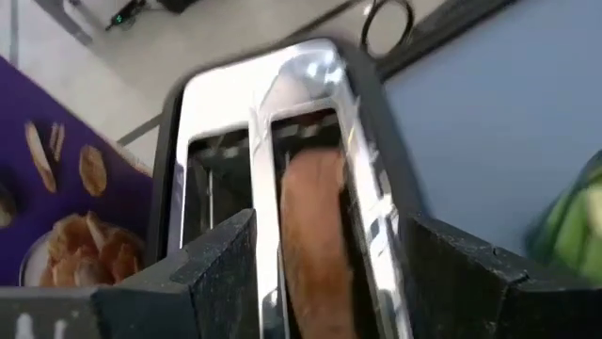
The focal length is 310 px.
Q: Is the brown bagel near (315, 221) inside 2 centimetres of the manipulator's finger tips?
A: Yep.
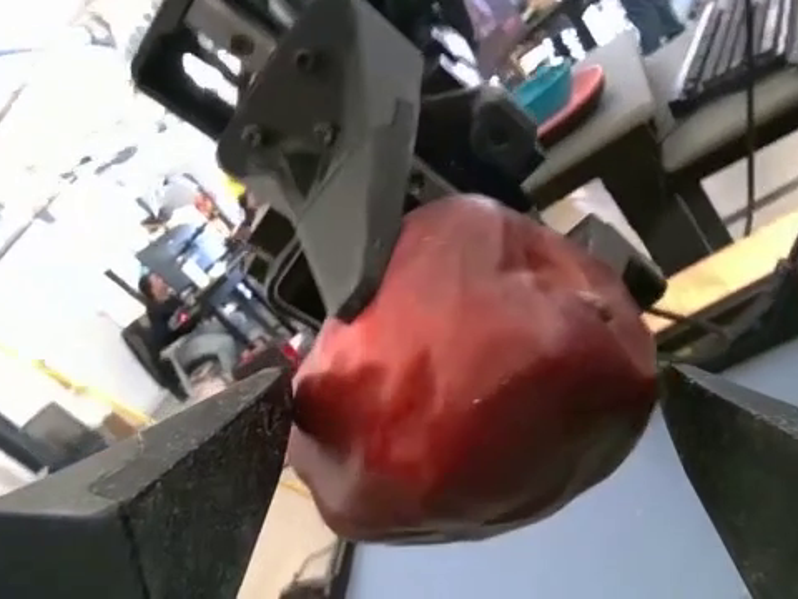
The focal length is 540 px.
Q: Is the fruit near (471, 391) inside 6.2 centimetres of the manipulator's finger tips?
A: Yep.
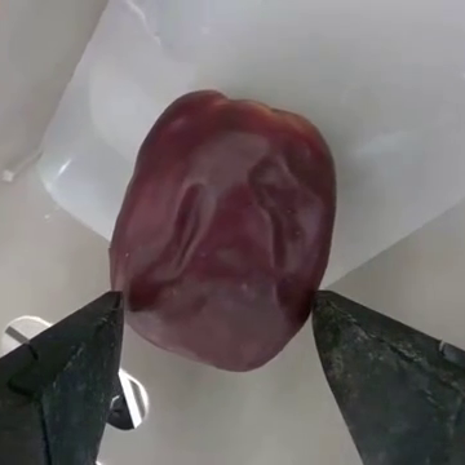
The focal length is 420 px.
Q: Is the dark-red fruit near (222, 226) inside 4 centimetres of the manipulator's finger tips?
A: Yep.
